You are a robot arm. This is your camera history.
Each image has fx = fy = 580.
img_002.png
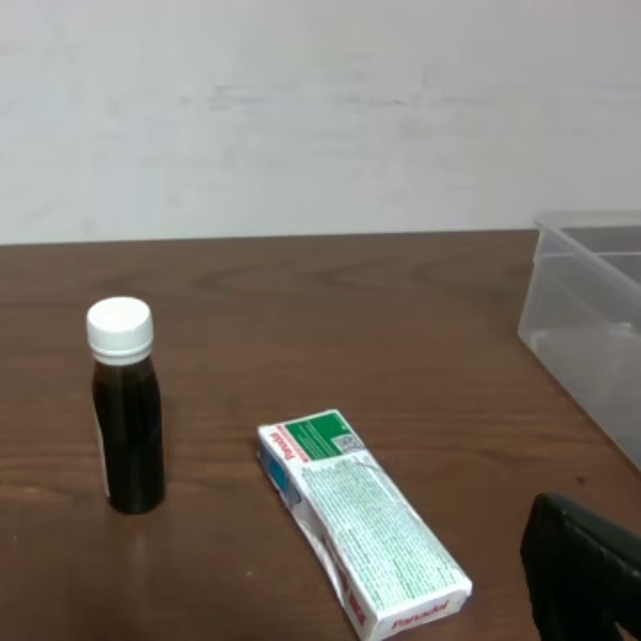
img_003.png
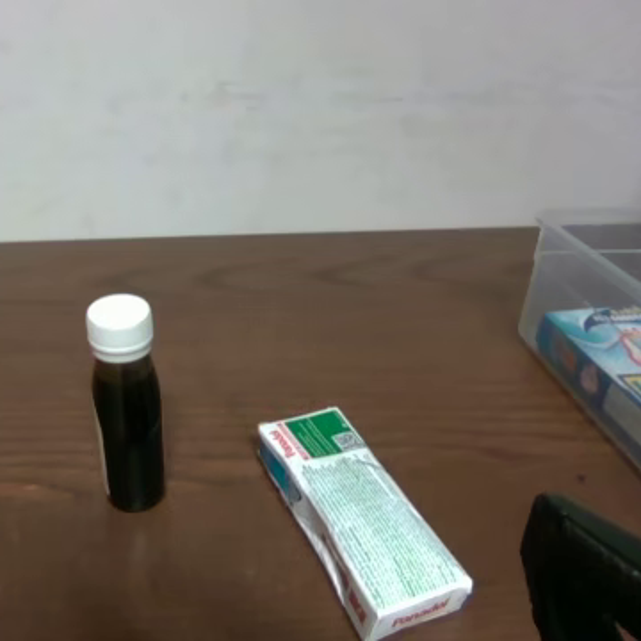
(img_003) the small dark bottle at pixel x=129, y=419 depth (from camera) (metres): 0.27
